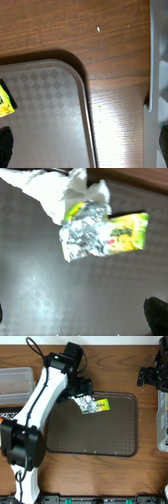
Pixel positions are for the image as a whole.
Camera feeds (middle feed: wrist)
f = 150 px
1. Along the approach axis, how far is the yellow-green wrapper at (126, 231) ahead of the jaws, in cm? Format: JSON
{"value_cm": 14.0}
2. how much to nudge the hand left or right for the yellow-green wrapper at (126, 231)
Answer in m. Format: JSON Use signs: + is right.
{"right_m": 0.080}
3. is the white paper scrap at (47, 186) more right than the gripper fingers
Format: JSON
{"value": false}
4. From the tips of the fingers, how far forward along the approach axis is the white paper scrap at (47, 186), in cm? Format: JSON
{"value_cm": 11.1}
